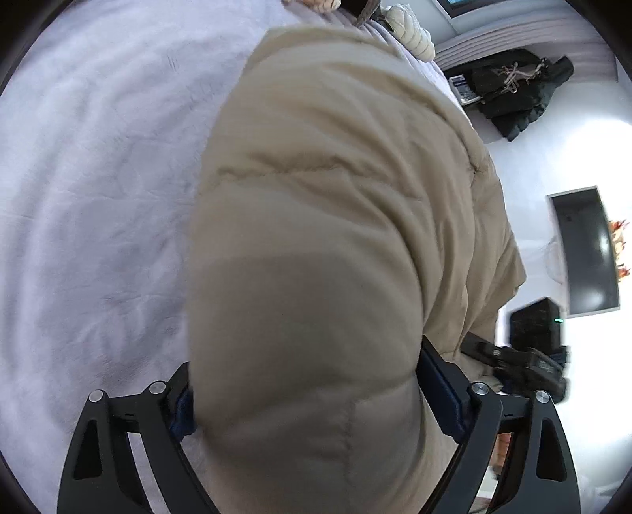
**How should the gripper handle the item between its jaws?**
Grip a thick fold firmly and lift slowly so the soft material doesn't slip or snag.

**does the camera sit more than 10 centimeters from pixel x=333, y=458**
No

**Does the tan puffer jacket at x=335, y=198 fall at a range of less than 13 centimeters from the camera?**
Yes

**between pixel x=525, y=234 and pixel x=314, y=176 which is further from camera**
pixel x=525, y=234

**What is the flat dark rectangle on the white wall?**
It looks like a wall-mounted TV or display screen.

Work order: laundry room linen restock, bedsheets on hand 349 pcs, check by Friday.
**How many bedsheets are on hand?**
349 pcs

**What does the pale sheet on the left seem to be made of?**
Woven fabric, perhaps cotton

